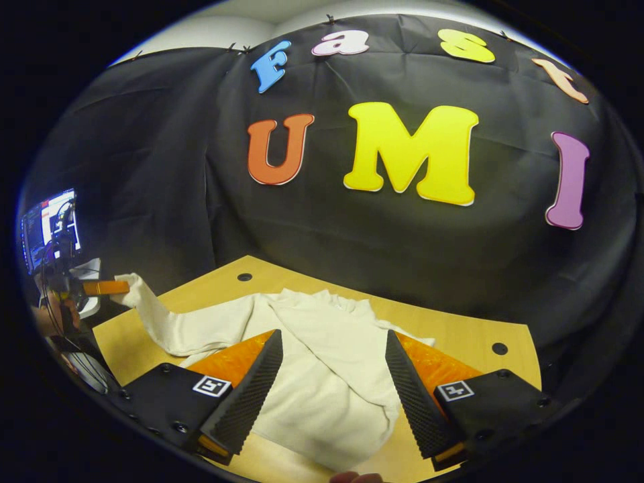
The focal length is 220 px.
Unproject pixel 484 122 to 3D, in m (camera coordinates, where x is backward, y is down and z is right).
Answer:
(-0.340, -0.347, 0.395)

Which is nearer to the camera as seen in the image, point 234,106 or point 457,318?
point 457,318

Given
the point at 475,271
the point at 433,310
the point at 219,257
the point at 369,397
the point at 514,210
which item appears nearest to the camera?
the point at 369,397

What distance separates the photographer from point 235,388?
0.070 meters

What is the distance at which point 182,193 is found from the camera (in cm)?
81.4

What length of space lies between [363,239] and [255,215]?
0.457 m

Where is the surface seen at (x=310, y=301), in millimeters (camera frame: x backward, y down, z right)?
(-601, 197, -36)

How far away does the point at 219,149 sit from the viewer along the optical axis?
0.808m

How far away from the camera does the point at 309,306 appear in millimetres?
582

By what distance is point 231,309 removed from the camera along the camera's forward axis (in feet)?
1.785

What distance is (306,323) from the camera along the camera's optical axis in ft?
1.691

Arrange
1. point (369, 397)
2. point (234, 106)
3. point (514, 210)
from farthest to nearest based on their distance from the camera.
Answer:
point (234, 106)
point (514, 210)
point (369, 397)

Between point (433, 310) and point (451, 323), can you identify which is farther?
point (433, 310)

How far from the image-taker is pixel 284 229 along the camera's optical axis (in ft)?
2.537

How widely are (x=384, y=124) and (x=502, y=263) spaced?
530 millimetres

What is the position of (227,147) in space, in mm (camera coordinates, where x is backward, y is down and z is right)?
(-789, -463, -416)

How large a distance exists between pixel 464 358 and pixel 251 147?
1.025 metres

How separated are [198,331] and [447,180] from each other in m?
0.751

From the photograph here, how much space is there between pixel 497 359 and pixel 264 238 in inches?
35.84

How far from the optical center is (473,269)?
1.546ft

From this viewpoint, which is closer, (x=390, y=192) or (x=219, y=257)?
(x=390, y=192)

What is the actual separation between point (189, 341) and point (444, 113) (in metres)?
0.892

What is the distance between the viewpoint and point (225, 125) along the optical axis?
0.758 m
